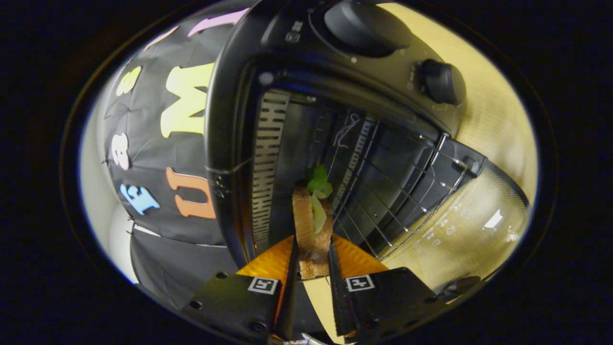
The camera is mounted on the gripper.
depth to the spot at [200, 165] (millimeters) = 506
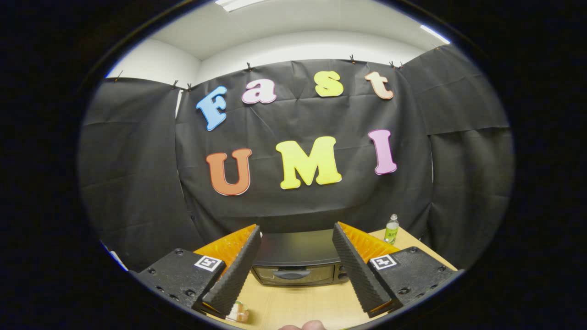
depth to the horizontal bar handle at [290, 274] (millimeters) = 323
